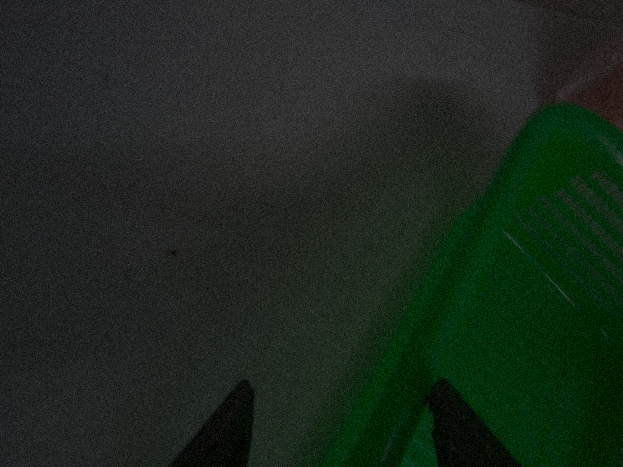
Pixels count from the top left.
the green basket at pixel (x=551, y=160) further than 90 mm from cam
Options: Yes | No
Yes
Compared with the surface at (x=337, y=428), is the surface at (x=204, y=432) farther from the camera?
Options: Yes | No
No
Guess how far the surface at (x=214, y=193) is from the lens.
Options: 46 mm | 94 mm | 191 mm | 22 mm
191 mm
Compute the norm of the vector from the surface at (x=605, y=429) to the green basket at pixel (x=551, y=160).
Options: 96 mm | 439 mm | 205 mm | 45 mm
205 mm
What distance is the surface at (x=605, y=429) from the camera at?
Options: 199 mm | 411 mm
199 mm
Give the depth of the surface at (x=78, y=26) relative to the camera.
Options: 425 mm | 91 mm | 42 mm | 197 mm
197 mm
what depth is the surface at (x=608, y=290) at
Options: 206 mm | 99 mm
206 mm
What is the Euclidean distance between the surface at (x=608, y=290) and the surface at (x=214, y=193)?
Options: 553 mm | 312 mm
312 mm
